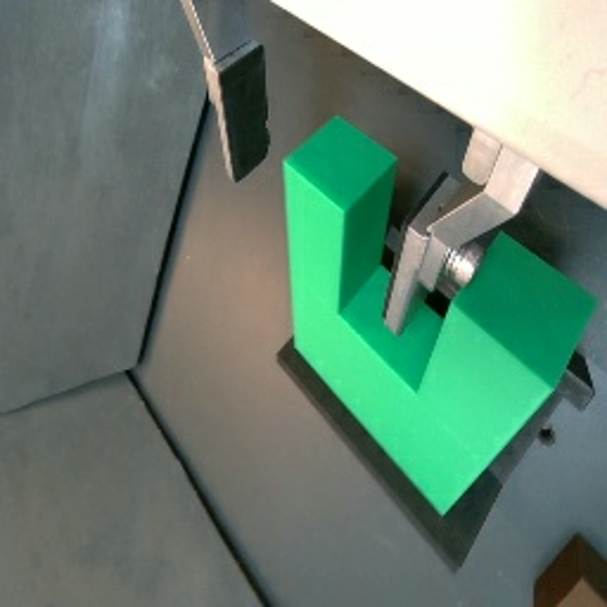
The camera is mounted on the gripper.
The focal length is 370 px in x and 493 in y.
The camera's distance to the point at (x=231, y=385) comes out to 29cm.
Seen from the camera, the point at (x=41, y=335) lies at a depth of 34cm.
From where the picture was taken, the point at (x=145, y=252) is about 32cm away.
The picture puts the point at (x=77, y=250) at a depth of 31cm.
